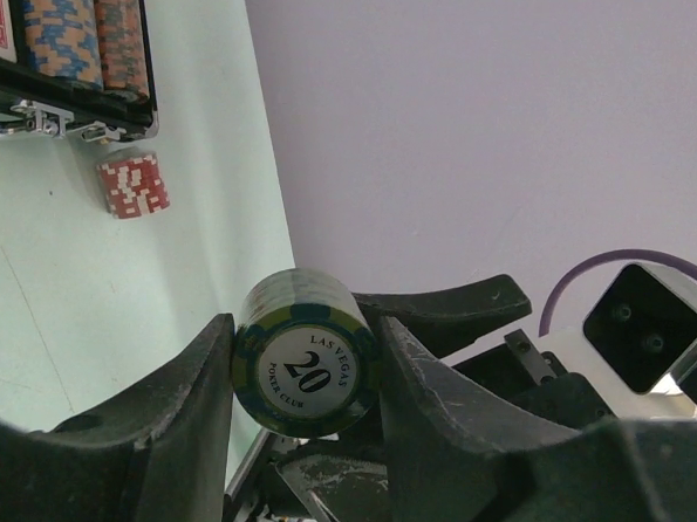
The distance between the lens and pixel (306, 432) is 13.6 centimetres.
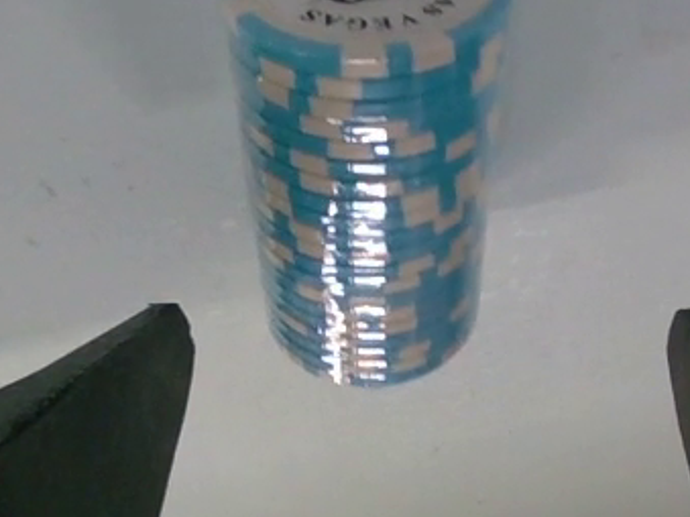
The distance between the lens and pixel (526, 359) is 21.3 centimetres.
